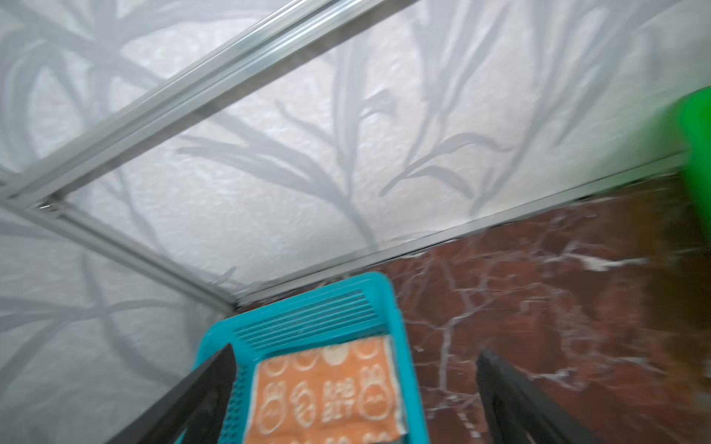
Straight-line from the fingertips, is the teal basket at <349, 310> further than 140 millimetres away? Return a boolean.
true
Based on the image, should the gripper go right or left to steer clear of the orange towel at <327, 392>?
right
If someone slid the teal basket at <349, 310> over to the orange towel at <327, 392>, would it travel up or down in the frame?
down
